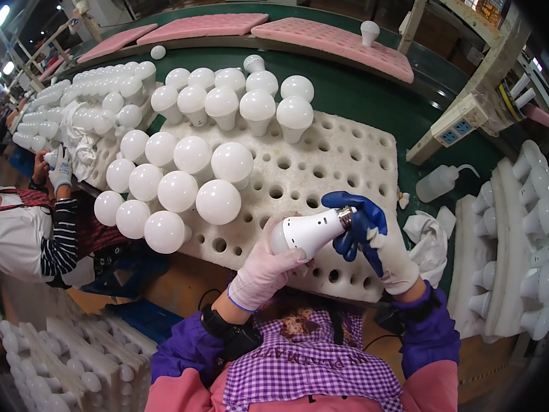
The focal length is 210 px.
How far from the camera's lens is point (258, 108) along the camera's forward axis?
0.343 metres

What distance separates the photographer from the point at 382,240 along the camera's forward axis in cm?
21.9

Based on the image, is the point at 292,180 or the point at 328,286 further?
the point at 292,180

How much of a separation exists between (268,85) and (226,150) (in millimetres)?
174

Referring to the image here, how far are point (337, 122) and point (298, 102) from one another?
0.431ft

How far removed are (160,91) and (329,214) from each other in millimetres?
421

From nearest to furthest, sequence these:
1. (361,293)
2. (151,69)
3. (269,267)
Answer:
1. (269,267)
2. (361,293)
3. (151,69)

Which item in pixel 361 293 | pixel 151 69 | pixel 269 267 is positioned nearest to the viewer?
pixel 269 267

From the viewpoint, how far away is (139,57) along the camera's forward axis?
29.43 inches

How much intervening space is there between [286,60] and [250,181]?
1.624 ft

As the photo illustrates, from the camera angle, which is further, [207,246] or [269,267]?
[207,246]

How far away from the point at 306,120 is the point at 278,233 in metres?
0.204

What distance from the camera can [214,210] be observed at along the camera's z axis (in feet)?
0.942

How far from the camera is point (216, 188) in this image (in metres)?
0.293

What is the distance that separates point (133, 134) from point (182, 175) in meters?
0.165

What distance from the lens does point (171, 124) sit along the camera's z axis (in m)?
0.429

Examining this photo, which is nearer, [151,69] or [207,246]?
[207,246]

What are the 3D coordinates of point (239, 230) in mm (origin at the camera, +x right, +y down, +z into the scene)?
(-60, 41, 356)

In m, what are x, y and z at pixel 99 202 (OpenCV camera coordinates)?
(-0.314, -0.005, 0.282)

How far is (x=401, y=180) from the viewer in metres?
0.472

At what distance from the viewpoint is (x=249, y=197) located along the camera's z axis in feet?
1.229

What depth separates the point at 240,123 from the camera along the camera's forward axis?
42.2cm

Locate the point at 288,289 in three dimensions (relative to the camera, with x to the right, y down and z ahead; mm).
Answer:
(33, 190, 451)
